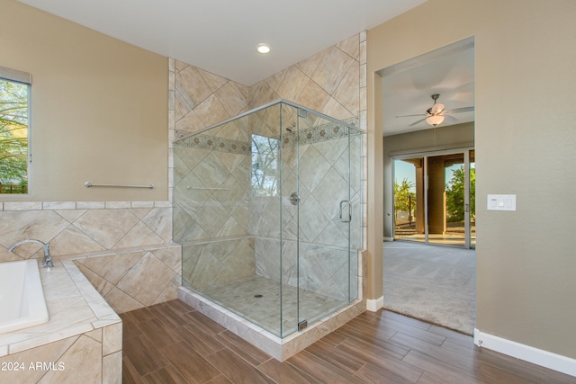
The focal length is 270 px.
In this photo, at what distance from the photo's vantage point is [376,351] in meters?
1.91

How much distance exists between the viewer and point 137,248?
9.15ft

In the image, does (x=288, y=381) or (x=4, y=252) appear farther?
(x=4, y=252)

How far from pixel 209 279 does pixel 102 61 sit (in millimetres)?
2524

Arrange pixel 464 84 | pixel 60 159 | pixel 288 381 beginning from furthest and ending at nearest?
pixel 464 84 > pixel 60 159 > pixel 288 381

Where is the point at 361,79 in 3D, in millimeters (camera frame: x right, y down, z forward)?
(737, -1131, 2688)

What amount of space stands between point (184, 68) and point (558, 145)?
3.64 m

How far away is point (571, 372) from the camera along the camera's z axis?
1.62 meters

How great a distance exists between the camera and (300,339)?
6.28 feet

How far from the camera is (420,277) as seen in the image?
147 inches

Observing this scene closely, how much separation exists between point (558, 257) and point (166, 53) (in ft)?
13.0

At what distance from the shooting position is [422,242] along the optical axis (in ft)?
21.7

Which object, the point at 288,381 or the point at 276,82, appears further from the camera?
the point at 276,82

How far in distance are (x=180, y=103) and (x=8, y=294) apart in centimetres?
238

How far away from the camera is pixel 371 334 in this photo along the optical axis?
2.14 metres

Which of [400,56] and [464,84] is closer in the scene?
[400,56]

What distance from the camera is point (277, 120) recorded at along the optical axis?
217 centimetres

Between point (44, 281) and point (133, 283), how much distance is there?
0.94 metres

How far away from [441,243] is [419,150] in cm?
227

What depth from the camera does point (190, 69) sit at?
134 inches

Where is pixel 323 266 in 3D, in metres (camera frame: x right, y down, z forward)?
(0.35, 0.74, 2.64)

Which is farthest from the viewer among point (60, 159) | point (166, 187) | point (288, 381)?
point (166, 187)

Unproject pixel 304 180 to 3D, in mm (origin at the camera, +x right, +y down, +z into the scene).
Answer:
(154, -108, 2471)
